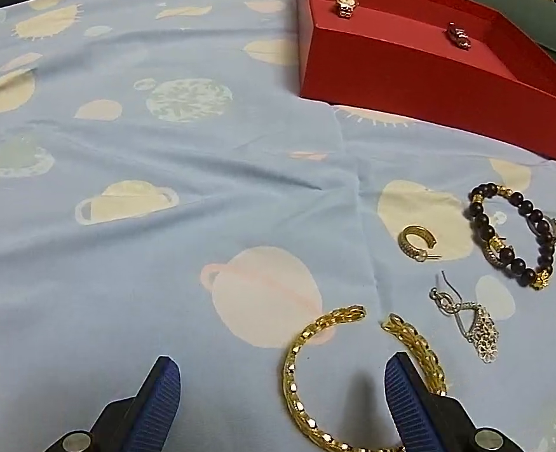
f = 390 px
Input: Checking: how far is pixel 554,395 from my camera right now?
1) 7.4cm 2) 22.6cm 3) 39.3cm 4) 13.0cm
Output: 4)
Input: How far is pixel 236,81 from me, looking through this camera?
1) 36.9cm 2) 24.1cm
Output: 2)
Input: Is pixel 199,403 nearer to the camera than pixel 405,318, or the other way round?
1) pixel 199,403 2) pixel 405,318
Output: 1)
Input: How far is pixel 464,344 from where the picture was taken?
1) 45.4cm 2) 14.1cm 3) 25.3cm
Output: 2)
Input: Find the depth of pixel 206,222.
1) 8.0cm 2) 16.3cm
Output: 2)
